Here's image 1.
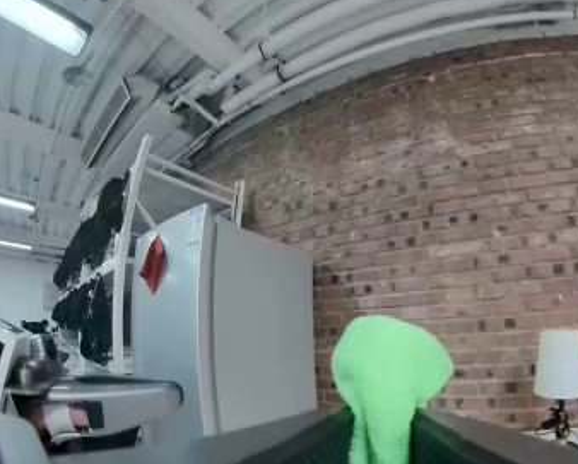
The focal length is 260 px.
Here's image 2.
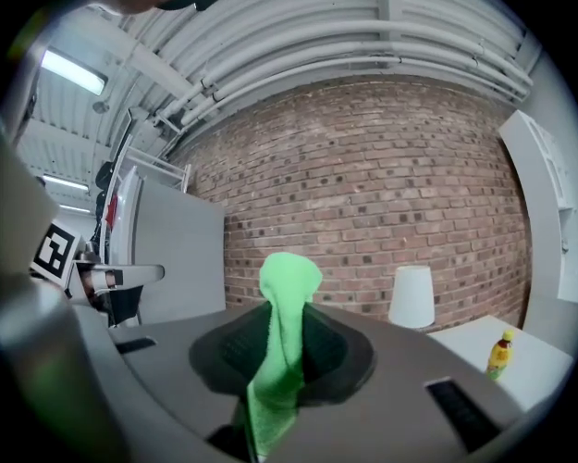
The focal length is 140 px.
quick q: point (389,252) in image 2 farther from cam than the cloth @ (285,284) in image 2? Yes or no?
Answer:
yes
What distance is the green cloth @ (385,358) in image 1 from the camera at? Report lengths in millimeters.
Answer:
Depth: 91 mm.
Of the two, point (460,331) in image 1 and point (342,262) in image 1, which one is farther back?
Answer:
Farther: point (342,262) in image 1
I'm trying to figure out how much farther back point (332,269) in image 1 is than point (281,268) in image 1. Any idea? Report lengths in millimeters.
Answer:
I'd say 173 mm.
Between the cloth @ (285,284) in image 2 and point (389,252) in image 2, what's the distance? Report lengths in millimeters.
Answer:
About 669 mm, straight-line.
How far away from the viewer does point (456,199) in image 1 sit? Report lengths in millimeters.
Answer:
The depth is 882 mm.
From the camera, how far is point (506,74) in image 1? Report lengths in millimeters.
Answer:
I'd estimate 879 mm.
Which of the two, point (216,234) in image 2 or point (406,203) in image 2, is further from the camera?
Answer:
Point (216,234) in image 2 sits farther back.
